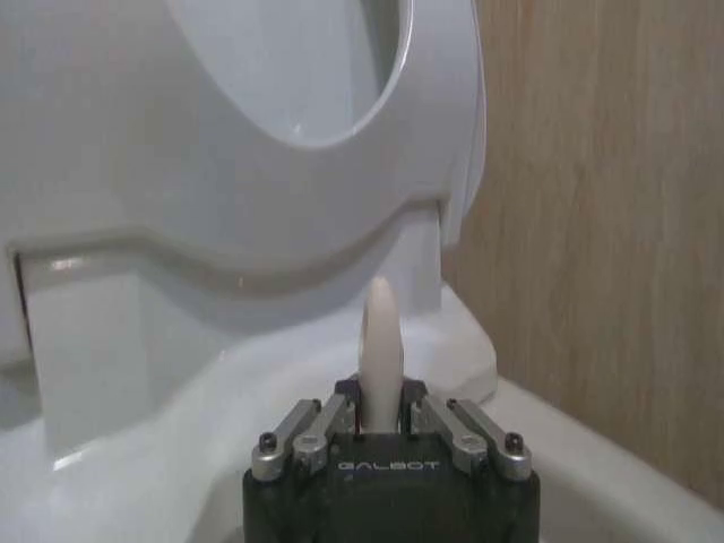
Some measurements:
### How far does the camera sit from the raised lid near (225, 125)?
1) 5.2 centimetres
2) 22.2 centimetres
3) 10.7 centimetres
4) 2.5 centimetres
2) 22.2 centimetres

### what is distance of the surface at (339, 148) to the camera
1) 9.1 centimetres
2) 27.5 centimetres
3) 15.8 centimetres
2) 27.5 centimetres

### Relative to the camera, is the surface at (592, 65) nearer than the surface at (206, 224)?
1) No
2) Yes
1) No

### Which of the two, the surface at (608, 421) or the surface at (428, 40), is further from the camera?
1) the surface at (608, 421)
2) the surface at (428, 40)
1) the surface at (608, 421)

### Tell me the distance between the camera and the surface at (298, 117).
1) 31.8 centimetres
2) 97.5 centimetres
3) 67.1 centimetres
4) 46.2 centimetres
1) 31.8 centimetres

